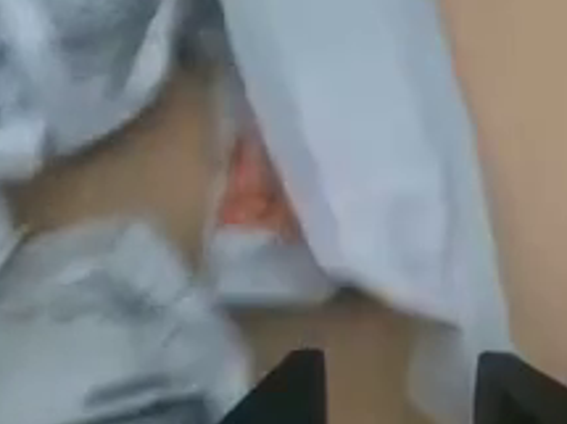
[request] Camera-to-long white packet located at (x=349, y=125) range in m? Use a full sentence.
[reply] From the viewpoint of this photo, the long white packet located at (x=349, y=125) is 0.12 m away.
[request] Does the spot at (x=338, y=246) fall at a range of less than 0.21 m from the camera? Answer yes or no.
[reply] yes
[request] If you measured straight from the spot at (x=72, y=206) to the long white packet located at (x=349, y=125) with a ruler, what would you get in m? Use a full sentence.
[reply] In the real scene, the spot at (x=72, y=206) and the long white packet located at (x=349, y=125) are separated by 0.04 m, point to point.
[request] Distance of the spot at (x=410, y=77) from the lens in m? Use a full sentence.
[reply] The camera depth at the spot at (x=410, y=77) is 0.13 m.
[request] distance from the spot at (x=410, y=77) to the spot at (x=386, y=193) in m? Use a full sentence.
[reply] The spot at (x=386, y=193) lies at a distance from the spot at (x=410, y=77) of about 0.02 m.
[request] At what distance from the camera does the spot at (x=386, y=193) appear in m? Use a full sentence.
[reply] The range from the camera to the spot at (x=386, y=193) is 0.12 m.
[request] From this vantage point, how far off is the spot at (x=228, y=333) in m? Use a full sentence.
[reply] The estimated depth of the spot at (x=228, y=333) from the camera is 0.12 m.
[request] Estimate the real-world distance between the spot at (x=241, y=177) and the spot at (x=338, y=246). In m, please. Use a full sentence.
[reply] The direct distance between the spot at (x=241, y=177) and the spot at (x=338, y=246) works out to 0.02 m.
